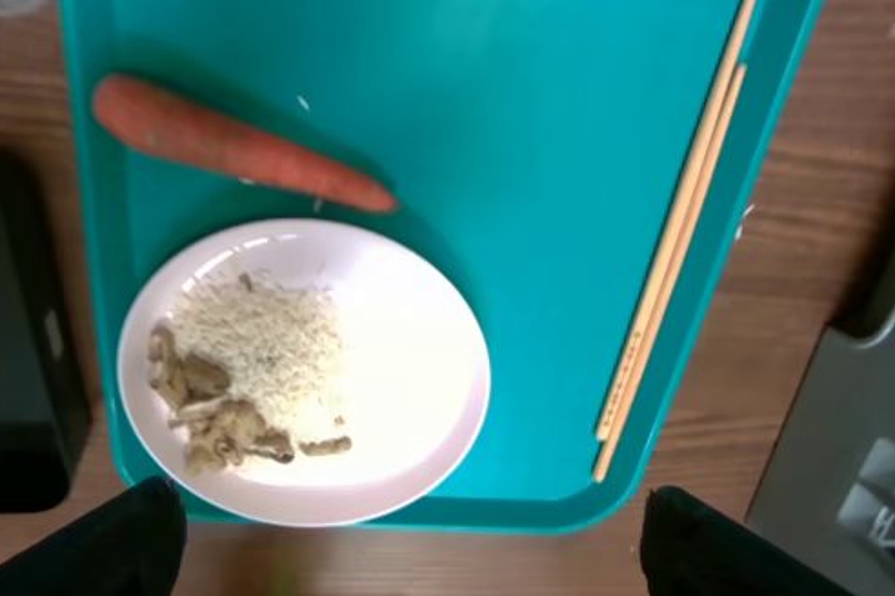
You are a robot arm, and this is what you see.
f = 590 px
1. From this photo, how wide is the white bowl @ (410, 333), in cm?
Around 18.7 cm.
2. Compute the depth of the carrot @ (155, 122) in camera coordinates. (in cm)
Around 23.3 cm.
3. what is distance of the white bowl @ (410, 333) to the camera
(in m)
Around 0.306 m.
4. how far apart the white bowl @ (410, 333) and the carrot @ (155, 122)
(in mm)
Around 152 mm.
